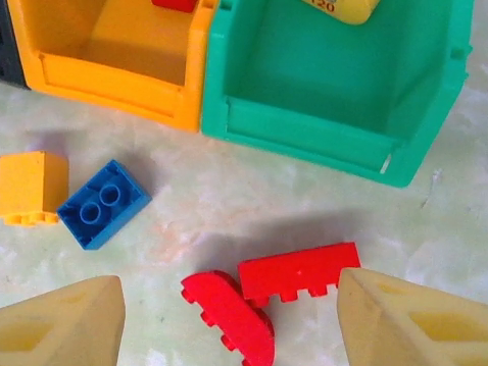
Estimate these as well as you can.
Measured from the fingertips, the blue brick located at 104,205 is 171 millimeters away.
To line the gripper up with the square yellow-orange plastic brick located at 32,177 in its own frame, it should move 118 millimeters left and 53 millimeters down.
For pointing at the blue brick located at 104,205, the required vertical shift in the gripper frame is down.
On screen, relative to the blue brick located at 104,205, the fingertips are lower.
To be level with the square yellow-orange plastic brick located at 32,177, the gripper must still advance 140 millimeters.
